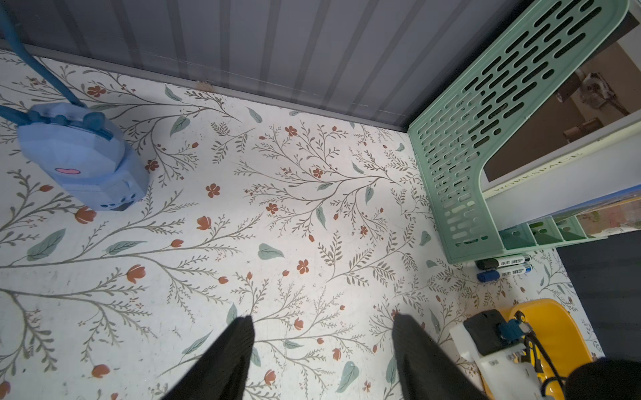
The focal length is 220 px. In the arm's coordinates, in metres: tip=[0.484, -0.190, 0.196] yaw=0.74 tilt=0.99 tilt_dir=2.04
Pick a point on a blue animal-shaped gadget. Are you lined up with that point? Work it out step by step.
Blue animal-shaped gadget: pixel (76, 145)
Spot straight below the gripper: (260, 323)
Offset right in the image ≈ -0.153 m
Offset up in the image ≈ 0.107 m
Image right, in the arm's axes = (cos(yaw), sin(yaw)) = (cos(0.74), sin(0.74)) = (0.738, 0.674)
Image up, in the arm's axes = (-sin(yaw), cos(yaw)) = (-0.674, 0.738)
Move = offset right × image right + offset up × image up = -0.153 × (0.738, 0.674) + 0.107 × (-0.674, 0.738) = (-0.185, -0.024) m
New position = tip + move = (0.484, -0.190) + (-0.185, -0.024) = (0.299, -0.214) m
Distance to move = √((-0.185)² + (-0.024)²) = 0.187 m
Lined up (within 0.02 m)? 0.187 ≥ 0.02, so no
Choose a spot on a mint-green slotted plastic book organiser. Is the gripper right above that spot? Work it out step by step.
Mint-green slotted plastic book organiser: pixel (497, 93)
Spot straight below the gripper: (260, 323)
Offset right in the image ≈ 0.262 m
Offset up in the image ≈ 0.257 m
Image right, in the arm's axes = (cos(yaw), sin(yaw)) = (cos(0.74), sin(0.74)) = (0.738, 0.674)
Image up, in the arm's axes = (-sin(yaw), cos(yaw)) = (-0.674, 0.738)
Move = offset right × image right + offset up × image up = 0.262 × (0.738, 0.674) + 0.257 × (-0.674, 0.738) = (0.020, 0.366) m
New position = tip + move = (0.484, -0.190) + (0.020, 0.366) = (0.504, 0.176) m
Distance to move = √(0.020² + 0.366²) = 0.367 m
Lined up (within 0.02 m)? 0.367 ≥ 0.02, so no
